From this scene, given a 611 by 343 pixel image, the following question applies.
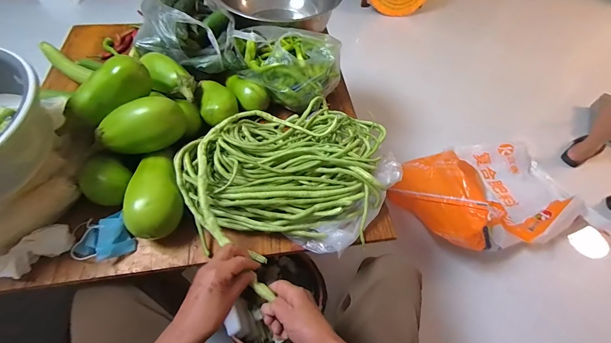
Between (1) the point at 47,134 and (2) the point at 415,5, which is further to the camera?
(2) the point at 415,5

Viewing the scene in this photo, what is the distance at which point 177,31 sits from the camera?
0.64 metres

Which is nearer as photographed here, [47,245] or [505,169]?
[47,245]

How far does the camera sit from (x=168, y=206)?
19.59 inches

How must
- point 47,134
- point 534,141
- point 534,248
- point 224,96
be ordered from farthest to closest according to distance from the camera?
point 534,141, point 534,248, point 224,96, point 47,134

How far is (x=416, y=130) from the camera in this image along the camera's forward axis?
5.149ft

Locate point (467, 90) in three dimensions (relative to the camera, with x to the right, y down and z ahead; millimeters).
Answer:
(850, -424, 1517)

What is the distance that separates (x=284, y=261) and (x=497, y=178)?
1.05m

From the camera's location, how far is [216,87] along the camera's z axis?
655mm

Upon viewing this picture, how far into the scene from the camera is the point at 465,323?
4.042 ft

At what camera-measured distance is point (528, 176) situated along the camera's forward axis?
1.23m

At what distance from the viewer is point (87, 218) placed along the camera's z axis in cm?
54.4

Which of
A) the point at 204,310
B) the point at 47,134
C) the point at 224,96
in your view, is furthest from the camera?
the point at 224,96

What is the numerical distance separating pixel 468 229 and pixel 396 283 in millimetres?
417

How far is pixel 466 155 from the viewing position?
129.3 centimetres

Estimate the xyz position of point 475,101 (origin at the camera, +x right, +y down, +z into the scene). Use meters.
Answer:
(0.870, -0.359, 1.481)

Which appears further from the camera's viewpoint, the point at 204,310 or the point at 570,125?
the point at 570,125

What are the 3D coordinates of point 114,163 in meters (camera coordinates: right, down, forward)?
(-0.346, -0.015, 0.542)

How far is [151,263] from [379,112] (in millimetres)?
1390

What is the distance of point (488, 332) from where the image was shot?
1.16m

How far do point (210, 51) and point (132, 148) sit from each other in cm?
31.4

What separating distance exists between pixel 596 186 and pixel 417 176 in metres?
0.85

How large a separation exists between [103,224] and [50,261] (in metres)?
0.11
